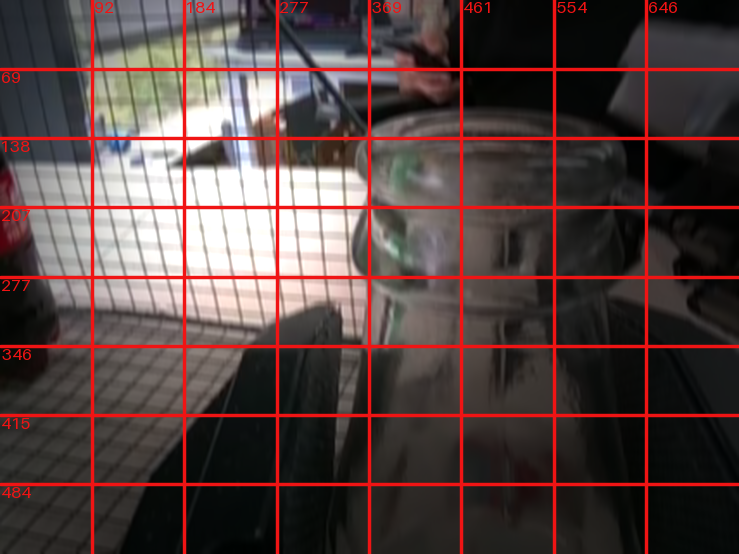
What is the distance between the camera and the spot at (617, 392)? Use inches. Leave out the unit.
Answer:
3.5
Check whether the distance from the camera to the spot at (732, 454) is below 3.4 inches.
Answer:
yes
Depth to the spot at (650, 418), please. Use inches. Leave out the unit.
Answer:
3.1
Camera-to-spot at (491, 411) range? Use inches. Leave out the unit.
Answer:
3.2
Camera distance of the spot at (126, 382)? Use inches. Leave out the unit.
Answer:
13.1
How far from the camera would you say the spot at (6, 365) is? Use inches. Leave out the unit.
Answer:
12.7
